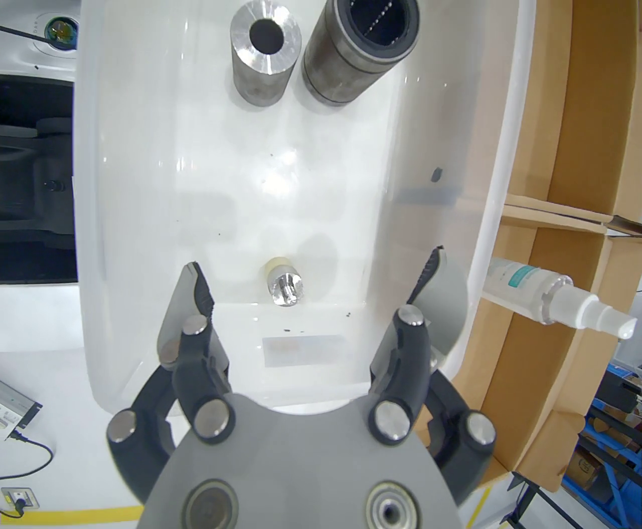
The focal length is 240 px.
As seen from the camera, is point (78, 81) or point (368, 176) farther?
point (368, 176)

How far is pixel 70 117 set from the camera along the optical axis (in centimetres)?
38.7

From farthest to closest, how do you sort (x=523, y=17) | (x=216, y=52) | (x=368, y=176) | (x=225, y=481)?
(x=368, y=176) → (x=216, y=52) → (x=523, y=17) → (x=225, y=481)

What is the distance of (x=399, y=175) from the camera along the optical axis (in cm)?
20.0

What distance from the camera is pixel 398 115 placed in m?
0.197

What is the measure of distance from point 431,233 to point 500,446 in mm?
348

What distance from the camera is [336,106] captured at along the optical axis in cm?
18.5

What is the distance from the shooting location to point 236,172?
7.06 inches

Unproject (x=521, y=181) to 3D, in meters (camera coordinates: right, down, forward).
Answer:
(0.226, -0.077, 0.248)

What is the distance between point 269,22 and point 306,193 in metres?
0.107

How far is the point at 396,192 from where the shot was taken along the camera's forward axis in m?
0.203

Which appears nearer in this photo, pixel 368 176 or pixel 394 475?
pixel 394 475

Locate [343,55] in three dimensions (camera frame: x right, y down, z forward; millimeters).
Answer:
(15, -103, 122)

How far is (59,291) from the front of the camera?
1.205 ft

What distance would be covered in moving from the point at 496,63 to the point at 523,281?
0.495ft

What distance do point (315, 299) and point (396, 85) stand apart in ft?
0.643

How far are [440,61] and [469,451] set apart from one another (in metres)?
0.216

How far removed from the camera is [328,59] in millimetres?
131

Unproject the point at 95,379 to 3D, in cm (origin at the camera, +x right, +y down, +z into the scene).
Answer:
(-9.3, 5.4, 9.5)

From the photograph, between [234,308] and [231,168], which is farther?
[234,308]

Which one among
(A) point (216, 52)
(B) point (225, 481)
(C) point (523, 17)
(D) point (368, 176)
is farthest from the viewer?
(D) point (368, 176)

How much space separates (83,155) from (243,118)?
4.57 inches

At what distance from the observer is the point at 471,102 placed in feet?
0.444
